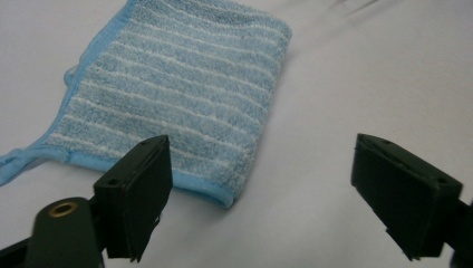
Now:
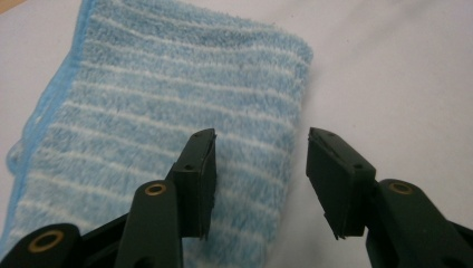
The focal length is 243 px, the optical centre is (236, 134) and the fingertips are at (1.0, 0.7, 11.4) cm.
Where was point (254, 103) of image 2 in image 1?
[249, 58]
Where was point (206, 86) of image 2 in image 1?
[218, 46]
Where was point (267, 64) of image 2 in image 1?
[260, 36]
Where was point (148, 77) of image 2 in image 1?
[177, 36]
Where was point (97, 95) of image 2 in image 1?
[138, 40]
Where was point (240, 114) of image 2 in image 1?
[239, 64]
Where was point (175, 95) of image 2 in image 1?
[196, 49]
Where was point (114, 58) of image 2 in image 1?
[153, 20]
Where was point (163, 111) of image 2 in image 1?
[186, 57]
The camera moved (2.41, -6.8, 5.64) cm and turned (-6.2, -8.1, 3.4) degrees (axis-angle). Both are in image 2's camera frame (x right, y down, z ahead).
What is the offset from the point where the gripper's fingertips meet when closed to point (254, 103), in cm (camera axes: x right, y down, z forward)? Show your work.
In image 1: (249, 58)
Lens distortion: small
With the camera's turn undone = (249, 58) rotated by (6.2, 8.1, -3.4) degrees = (280, 25)
Disparity in y = 25 - 103 = -78 px
Pixels from centre = 25 - 134 = -109 px
Depth = (focal length × move down - pixels from centre × move ahead) / disparity = (243 × (-6.8) - (-109) × 5.64) / (-78) = (-1652.4 - (-614.76)) / (-78) = -1037.64 / (-78) = 13.3 cm
Right of the camera = (x - centre x) × depth / focal length = (254 - 236) × 13.3 / 243 = 1.0 cm
Down from the camera = (y - centre y) × depth / focal length = (103 - 134) × 13.3 / 243 = -1.7 cm
Offset = (right, down, depth) - fingertips = (1.0, -1.7, 13.3) - (1.0, 0.7, 11.4) = (0.0, -2.4, 1.9) cm
Is that point where the fingertips would close? no
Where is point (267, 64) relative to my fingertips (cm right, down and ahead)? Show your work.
In image 1: (260, 36)
Lens distortion: small
With the camera's turn undone = (260, 36) rotated by (6.2, 8.1, -3.4) degrees = (290, -1)
Disparity in y = -1 - 64 = -65 px
Pixels from centre = -1 - 134 = -135 px
Depth = (focal length × move down - pixels from centre × move ahead) / disparity = (243 × (-6.8) - (-135) × 5.64) / (-65) = (-1652.4 - (-761.4)) / (-65) = -891 / (-65) = 13.7 cm
Right of the camera = (x - centre x) × depth / focal length = (267 - 236) × 13.7 / 243 = 1.7 cm
Down from the camera = (y - centre y) × depth / focal length = (64 - 134) × 13.7 / 243 = -3.9 cm
Offset = (right, down, depth) - fingertips = (1.7, -3.9, 13.7) - (1.0, 0.7, 11.4) = (0.7, -4.6, 2.3) cm
Is that point where the fingertips would close? no
